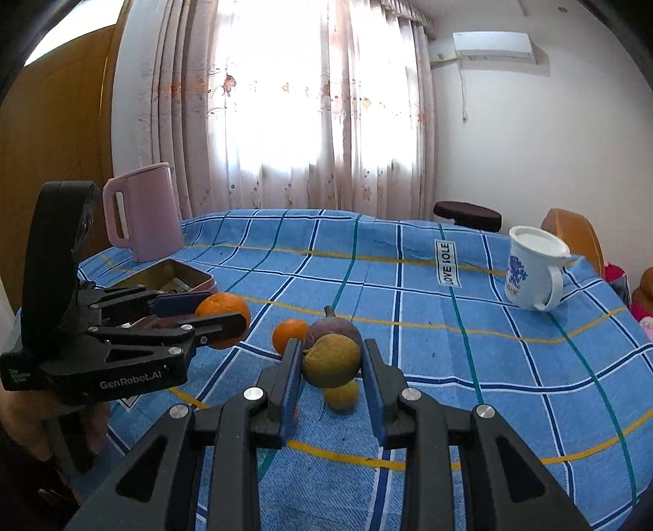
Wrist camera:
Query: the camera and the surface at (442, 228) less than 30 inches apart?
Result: Yes.
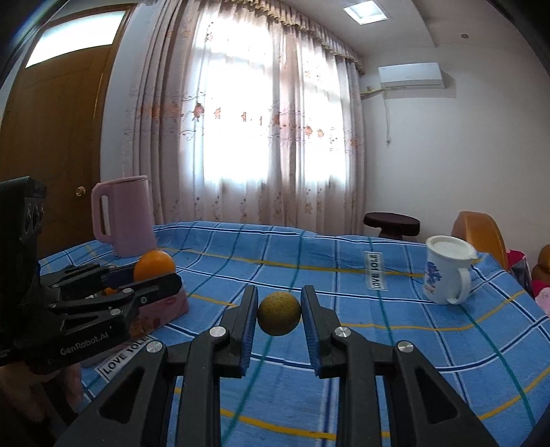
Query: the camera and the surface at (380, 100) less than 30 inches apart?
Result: No.
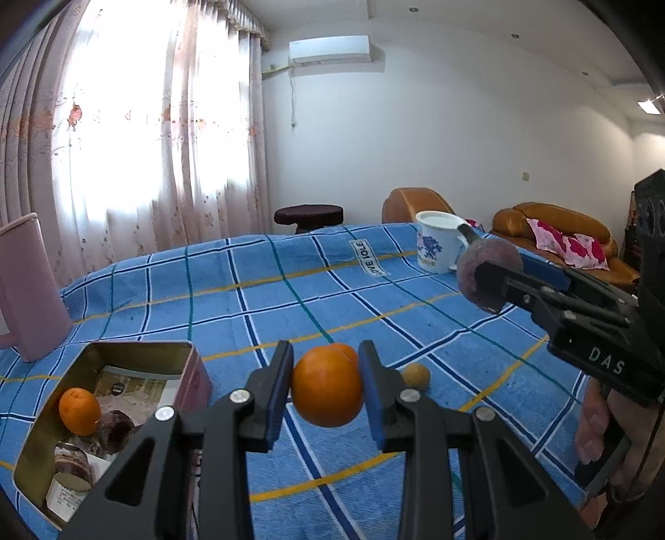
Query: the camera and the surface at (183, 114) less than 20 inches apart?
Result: No.
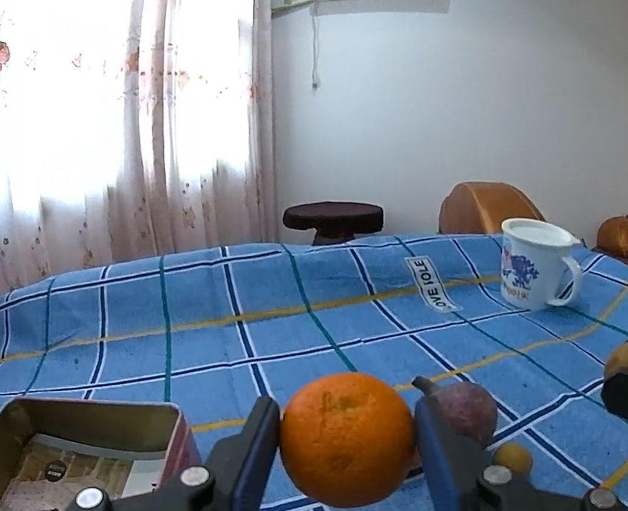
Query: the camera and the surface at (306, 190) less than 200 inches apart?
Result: Yes.
